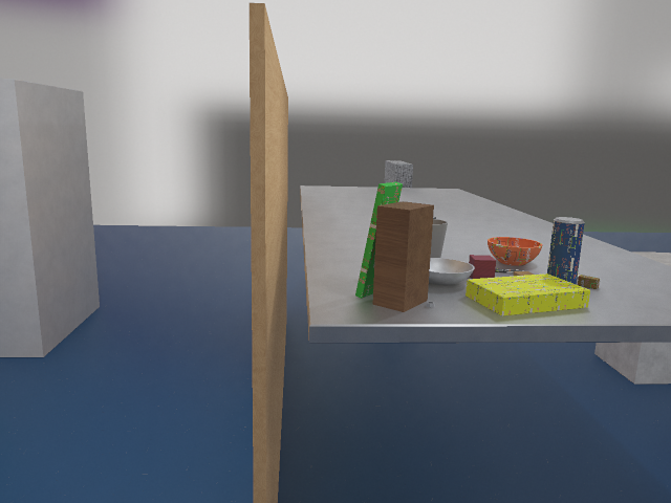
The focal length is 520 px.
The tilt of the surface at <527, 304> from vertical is 0 degrees.
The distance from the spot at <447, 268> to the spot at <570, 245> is 0.234 metres.
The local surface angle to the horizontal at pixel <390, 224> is 90 degrees.
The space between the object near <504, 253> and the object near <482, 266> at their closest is 0.087 metres.
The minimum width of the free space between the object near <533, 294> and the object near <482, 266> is 0.073 metres.
